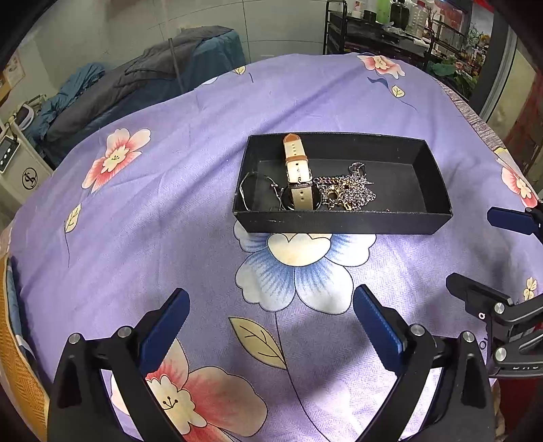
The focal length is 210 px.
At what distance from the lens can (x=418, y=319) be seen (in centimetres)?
13.8

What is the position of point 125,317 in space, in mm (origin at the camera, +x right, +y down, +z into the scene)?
(-160, 96, 171)

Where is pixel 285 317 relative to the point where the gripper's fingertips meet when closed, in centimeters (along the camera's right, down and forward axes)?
(1.2, 3.9, 3.3)

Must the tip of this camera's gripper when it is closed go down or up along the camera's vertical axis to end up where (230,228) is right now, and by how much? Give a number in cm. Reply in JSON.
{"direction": "up", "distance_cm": 3.5}

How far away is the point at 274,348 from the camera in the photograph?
0.498 ft

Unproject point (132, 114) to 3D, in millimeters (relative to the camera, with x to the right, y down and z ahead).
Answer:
(-280, -230, 302)

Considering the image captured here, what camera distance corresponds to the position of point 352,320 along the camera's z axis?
152mm

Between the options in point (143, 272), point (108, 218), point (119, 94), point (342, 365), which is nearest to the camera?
point (342, 365)

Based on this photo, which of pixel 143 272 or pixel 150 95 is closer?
pixel 143 272

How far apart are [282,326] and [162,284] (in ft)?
0.417

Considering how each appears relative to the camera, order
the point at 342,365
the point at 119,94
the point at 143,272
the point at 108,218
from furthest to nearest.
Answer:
the point at 119,94, the point at 108,218, the point at 143,272, the point at 342,365

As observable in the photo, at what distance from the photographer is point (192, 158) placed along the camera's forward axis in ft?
0.710

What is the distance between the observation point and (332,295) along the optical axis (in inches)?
6.50

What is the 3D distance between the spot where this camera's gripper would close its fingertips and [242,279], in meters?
0.060

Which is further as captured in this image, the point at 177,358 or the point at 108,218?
the point at 108,218

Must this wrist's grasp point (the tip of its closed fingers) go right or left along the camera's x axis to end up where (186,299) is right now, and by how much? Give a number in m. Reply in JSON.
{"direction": "left", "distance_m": 0.049}

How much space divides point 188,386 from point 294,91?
0.391m

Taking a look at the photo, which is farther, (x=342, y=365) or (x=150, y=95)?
(x=150, y=95)

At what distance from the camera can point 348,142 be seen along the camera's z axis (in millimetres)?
194

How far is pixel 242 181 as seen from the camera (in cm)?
18.3

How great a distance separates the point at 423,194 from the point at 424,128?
0.141 metres

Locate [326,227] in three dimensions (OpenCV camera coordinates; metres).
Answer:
(0.048, -0.001, 0.179)

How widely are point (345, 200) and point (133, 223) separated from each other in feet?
0.740

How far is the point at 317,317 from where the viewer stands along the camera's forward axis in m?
0.160

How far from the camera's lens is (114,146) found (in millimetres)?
308

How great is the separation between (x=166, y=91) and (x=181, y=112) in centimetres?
51.4
